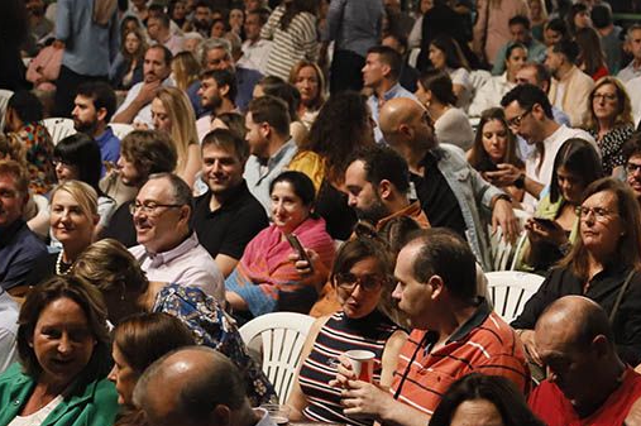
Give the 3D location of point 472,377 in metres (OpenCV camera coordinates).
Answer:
(0.36, 0.39, 3.73)

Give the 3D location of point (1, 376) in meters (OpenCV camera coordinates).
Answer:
(-1.00, 0.51, 5.12)

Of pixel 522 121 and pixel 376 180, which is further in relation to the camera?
pixel 522 121

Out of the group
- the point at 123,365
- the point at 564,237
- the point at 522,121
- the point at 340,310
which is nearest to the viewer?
the point at 123,365

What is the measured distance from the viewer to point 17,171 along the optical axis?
6.48 m

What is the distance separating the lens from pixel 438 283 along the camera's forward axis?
453 centimetres

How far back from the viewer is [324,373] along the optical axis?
16.3 ft

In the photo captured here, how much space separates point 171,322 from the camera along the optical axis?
442 cm

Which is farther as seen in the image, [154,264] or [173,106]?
[173,106]

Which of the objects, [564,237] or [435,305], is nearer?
[435,305]

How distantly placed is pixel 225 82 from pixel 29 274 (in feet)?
11.0

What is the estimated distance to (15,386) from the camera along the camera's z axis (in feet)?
16.5

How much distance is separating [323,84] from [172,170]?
2.17 metres

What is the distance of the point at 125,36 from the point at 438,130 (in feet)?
17.3

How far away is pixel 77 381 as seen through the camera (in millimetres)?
4807

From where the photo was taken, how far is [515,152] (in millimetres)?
8082

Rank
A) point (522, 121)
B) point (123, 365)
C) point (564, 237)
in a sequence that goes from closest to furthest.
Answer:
point (123, 365)
point (564, 237)
point (522, 121)

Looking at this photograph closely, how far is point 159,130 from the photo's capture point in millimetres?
8273

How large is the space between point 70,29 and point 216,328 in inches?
276

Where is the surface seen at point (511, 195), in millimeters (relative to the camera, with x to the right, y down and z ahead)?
(944, -86, 7738)

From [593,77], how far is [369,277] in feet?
17.7

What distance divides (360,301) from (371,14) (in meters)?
6.42

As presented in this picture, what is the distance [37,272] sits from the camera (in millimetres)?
6476
